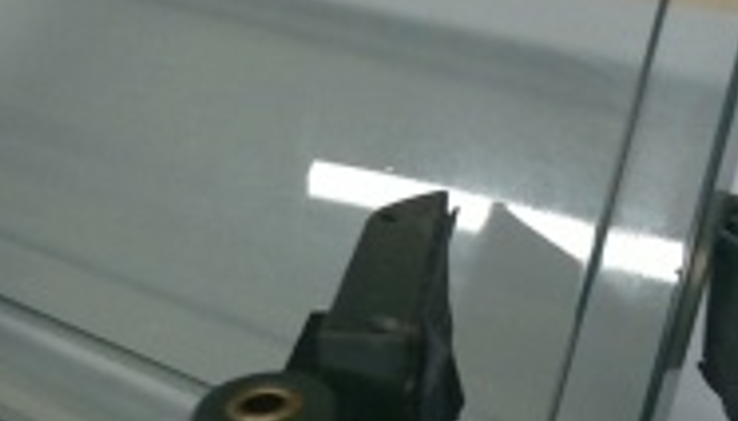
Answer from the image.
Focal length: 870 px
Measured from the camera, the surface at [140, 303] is 18.2 centimeters away.
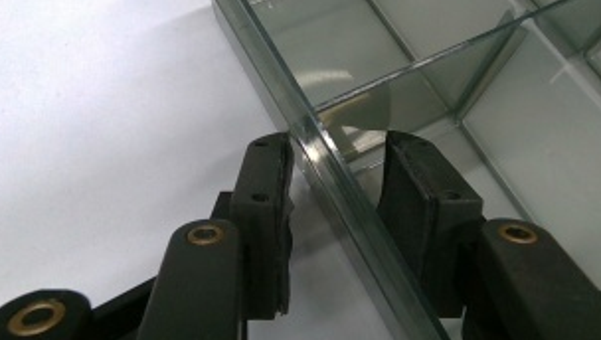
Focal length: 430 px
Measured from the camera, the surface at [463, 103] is 11.2 centimeters away.
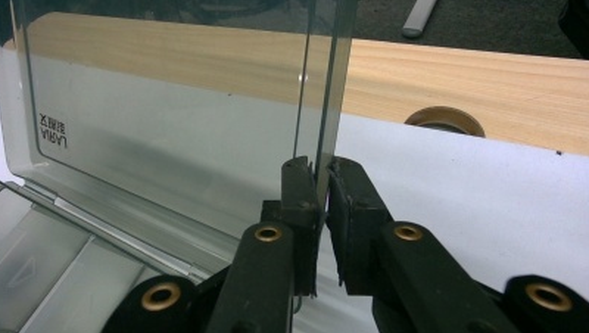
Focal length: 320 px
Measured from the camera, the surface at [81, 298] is 16.9 centimeters away.
